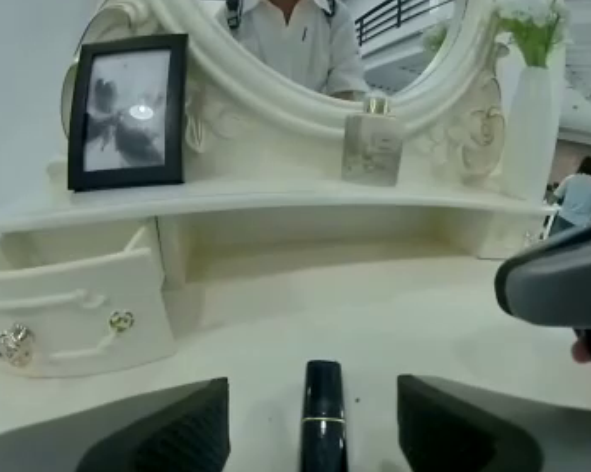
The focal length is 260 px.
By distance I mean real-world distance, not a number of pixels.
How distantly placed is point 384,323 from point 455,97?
361 mm

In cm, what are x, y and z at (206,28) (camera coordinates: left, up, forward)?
(9.8, 22.4, 23.0)

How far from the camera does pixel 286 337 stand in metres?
0.182

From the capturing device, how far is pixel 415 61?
350.0cm

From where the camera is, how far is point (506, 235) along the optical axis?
0.313 metres

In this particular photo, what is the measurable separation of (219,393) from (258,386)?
6.9cm

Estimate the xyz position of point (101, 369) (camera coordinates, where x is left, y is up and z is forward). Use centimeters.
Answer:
(12.6, -8.3, 13.1)

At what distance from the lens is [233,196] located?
19.7 centimetres

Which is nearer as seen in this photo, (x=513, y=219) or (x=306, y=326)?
(x=306, y=326)

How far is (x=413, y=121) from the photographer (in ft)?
1.079

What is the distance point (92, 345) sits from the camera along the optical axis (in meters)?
0.125

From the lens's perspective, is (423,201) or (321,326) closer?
(321,326)

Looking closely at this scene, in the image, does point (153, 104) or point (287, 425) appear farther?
point (153, 104)

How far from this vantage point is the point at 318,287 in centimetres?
24.9

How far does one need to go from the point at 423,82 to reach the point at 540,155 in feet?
0.765

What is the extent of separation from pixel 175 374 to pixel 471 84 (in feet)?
1.717

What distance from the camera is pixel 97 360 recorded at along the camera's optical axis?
129mm
